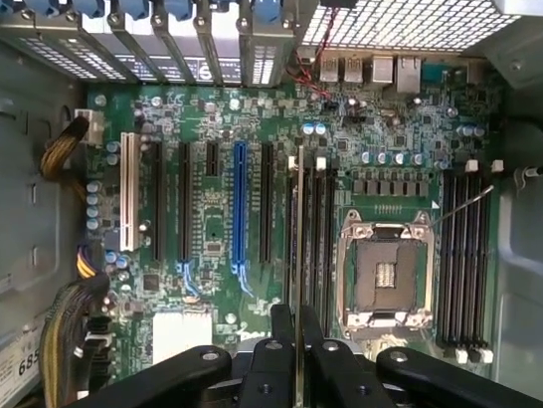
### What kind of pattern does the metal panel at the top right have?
A grid of small holes.

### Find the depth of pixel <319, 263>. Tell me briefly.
The camera is separated from pixel <319, 263> by 30.7 cm.

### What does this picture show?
It shows the inside of an open computer case with a green circuit board, slots, cables and a black gripper reaching in from the bottom edge.

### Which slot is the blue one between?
The blue slot is between black slots.

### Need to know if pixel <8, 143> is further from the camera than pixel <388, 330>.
No

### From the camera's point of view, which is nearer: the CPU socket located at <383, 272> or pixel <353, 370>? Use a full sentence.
Between the CPU socket located at <383, 272> and pixel <353, 370>, the one that comes first in depth is pixel <353, 370>.

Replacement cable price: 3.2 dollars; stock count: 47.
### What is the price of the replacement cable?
The replacement cable costs 3.2 dollars.

